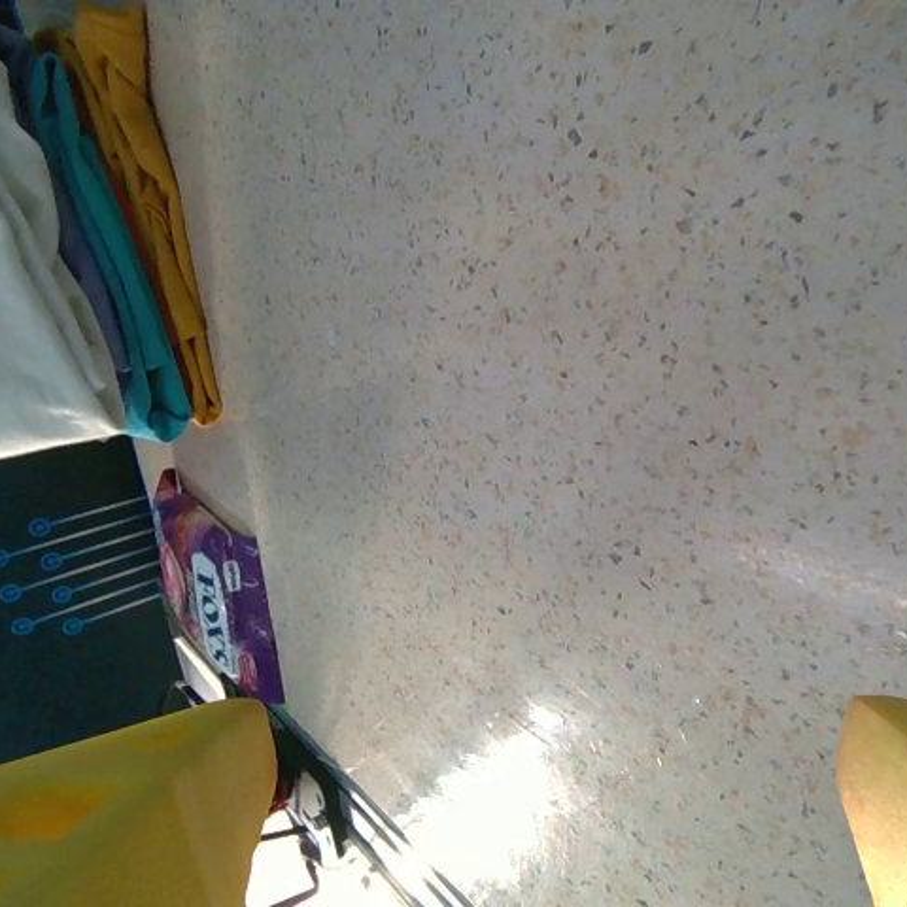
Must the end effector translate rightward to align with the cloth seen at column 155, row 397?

no

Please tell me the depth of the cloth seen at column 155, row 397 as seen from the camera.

about 429 millimetres

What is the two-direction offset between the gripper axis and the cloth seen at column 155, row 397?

left: 229 millimetres, then down: 85 millimetres

